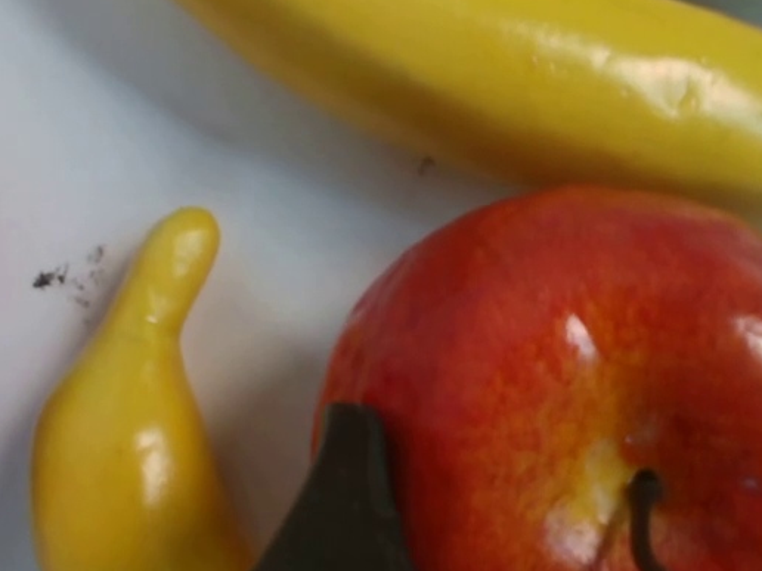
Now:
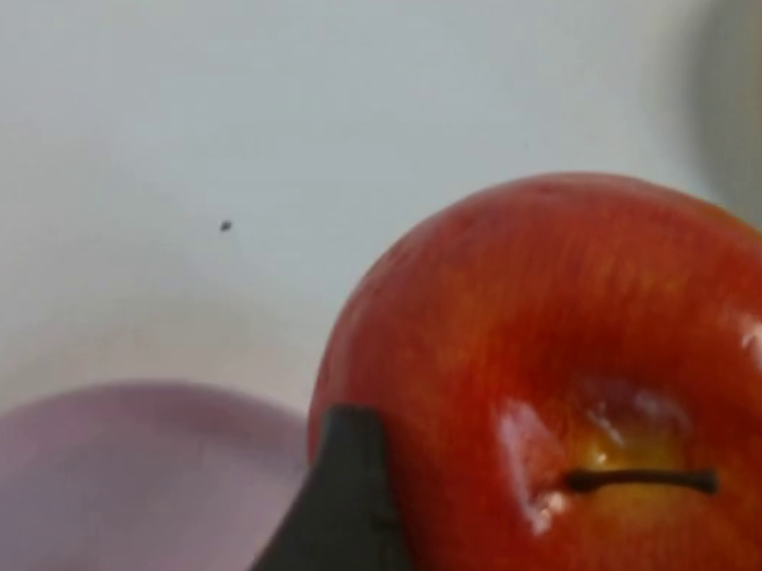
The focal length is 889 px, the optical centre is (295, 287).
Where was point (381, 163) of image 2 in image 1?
out of view
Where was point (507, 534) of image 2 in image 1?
moved
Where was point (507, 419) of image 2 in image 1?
moved
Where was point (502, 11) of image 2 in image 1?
out of view
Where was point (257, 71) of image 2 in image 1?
out of view
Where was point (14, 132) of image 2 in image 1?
out of view
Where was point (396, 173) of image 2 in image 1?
out of view
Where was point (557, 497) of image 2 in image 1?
moved
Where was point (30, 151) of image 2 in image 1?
out of view
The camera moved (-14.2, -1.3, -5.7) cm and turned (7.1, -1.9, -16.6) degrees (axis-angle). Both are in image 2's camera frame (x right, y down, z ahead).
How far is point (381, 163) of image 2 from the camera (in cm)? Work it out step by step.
Match in image 1: out of view, so can't triangulate
Depth: about 26.6 cm
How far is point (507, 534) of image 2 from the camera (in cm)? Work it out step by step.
Match in image 1: it moved, so can't triangulate
Depth: about 9.7 cm
